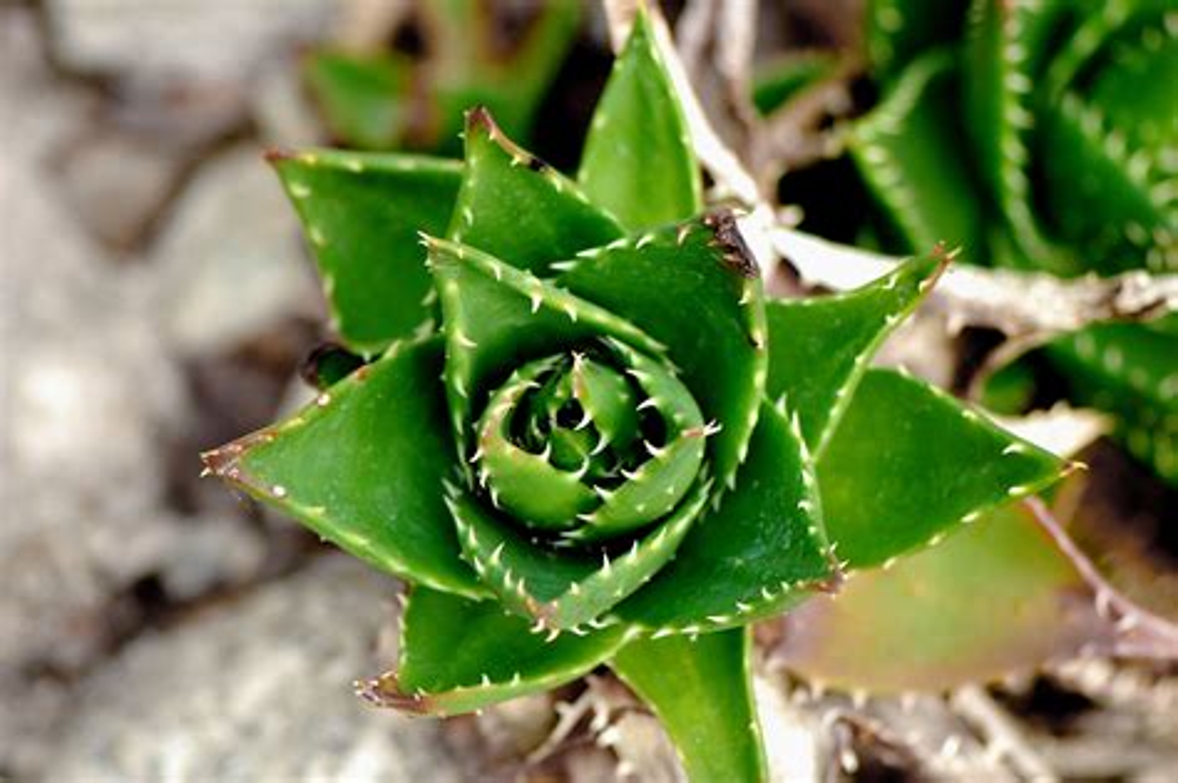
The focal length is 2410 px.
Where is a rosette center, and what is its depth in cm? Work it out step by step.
Location: (590, 443)
Endpoints: (478, 463), (702, 423)
Span in the image = sqrt((702 - 478)**2 + (463 - 423)**2) = 228 px
True span ~ 3.6 cm
Distance from the camera = focal length * true span / span in the image = 2410 * 3.6 / 228 = 38.1 cm
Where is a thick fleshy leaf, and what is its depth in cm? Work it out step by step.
Location: (948, 612)
Endpoints: (774, 654), (1084, 582)
Span in the image = sqrt((1084 - 774)**2 + (654 - 582)**2) = 318 px
True span ~ 5.8 cm
Distance from the camera = focal length * true span / span in the image = 2410 * 5.8 / 318 = 44.0 cm
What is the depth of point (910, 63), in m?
0.516
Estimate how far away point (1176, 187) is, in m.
0.467
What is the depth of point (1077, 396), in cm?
49.6
